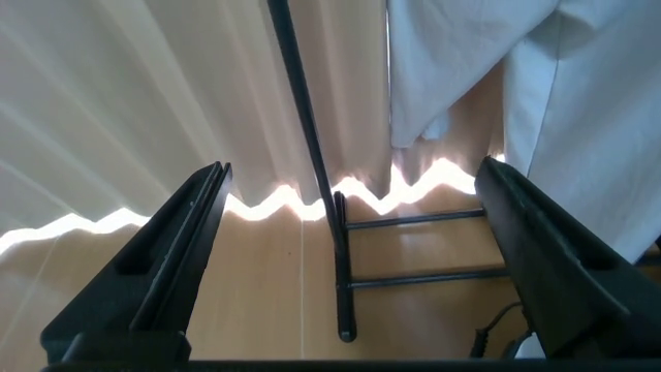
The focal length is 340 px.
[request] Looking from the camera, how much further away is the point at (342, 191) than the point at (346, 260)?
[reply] 4.9 inches
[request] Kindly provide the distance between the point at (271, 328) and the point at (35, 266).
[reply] 30.6 inches
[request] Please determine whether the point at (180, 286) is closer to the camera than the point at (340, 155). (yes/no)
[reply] yes
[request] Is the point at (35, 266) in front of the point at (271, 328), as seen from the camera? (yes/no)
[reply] no
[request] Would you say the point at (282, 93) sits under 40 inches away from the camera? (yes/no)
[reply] yes
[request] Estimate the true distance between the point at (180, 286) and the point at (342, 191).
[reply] 32.3 inches
